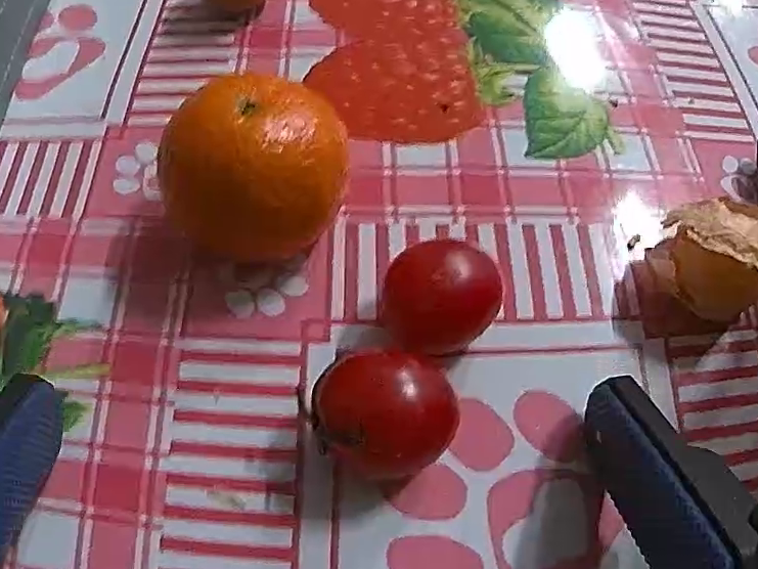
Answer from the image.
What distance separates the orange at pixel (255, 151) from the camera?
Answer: Depth: 11.4 cm.
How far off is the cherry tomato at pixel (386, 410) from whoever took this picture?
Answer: The camera is 9.6 cm from the cherry tomato at pixel (386, 410).
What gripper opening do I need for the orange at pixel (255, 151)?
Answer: Best guess: 3.6 cm.
